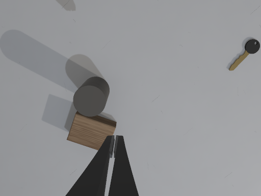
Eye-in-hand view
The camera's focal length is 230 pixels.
From the lens, the block is about thirty centimetres away.
Looking at the key and the cylinder, the one closer to the robot's fingers is the cylinder.
Compared with the jaws, the block is off to the left.
